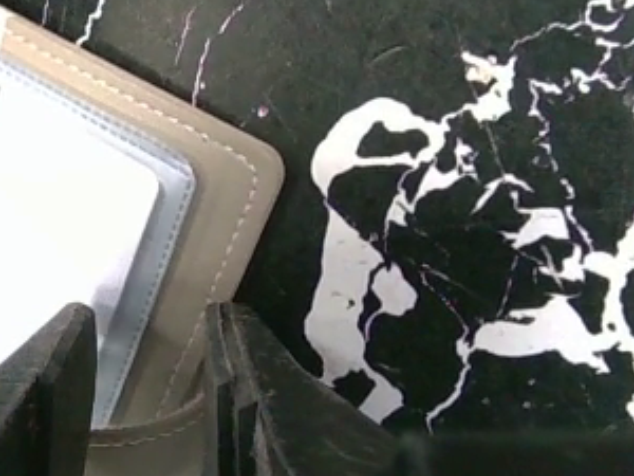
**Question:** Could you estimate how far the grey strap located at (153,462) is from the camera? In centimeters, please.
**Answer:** 15 centimeters

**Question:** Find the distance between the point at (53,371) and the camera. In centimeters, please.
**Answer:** 10 centimeters

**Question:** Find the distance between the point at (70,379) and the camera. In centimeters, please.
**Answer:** 11 centimeters

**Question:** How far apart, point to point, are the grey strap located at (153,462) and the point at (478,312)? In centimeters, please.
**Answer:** 6 centimeters

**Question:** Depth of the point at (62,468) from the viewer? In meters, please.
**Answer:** 0.10 meters

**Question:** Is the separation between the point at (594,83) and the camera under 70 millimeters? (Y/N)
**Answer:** N

